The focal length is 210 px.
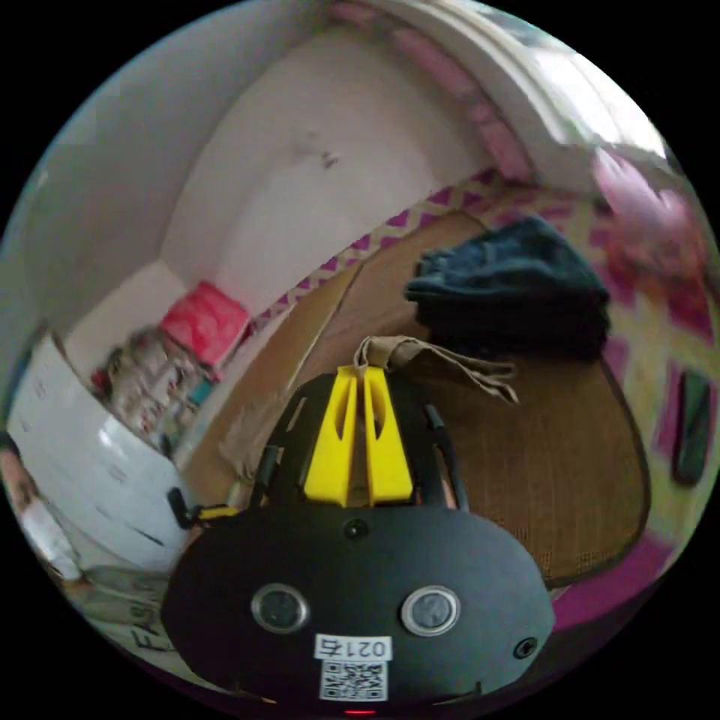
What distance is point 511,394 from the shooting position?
364 mm

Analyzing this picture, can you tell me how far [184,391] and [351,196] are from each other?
3.401 m

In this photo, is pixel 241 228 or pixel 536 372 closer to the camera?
pixel 536 372

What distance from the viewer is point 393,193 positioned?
5.153 ft

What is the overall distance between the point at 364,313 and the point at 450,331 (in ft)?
2.236

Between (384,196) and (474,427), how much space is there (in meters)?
2.125

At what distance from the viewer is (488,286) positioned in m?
0.358

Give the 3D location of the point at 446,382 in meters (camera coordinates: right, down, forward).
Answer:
(0.211, 0.040, 0.491)

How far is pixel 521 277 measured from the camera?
0.310 metres

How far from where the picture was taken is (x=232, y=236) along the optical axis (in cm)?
222.1

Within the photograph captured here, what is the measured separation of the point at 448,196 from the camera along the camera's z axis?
145.1 centimetres

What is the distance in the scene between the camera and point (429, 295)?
16.52 inches

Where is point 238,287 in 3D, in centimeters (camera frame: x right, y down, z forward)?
(-190.1, -121.2, 282.7)

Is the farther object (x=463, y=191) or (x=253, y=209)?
(x=253, y=209)

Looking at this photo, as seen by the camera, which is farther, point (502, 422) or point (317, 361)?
point (317, 361)

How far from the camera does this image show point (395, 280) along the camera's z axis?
114.4 centimetres

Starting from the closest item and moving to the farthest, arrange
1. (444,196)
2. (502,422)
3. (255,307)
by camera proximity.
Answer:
(502,422) < (444,196) < (255,307)

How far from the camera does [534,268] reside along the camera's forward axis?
0.293 meters

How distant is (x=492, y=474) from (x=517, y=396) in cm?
16.5

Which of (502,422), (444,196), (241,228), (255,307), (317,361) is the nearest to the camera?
(502,422)

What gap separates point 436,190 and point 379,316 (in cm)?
156.4

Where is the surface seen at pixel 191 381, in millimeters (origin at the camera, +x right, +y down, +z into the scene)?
(-2608, 239, 2644)

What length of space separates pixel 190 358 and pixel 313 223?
2.666 meters
